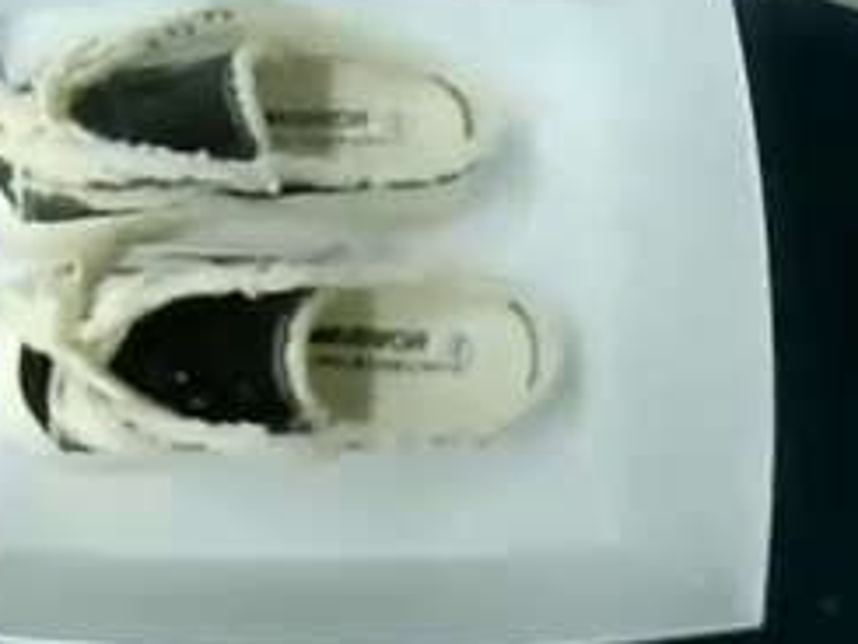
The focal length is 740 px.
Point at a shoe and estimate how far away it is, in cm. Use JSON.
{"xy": [148, 355], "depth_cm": 28.6}
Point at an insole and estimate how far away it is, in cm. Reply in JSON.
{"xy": [414, 362], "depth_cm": 31.2}
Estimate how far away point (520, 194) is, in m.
0.344
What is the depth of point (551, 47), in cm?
34.0
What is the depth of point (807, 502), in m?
0.351
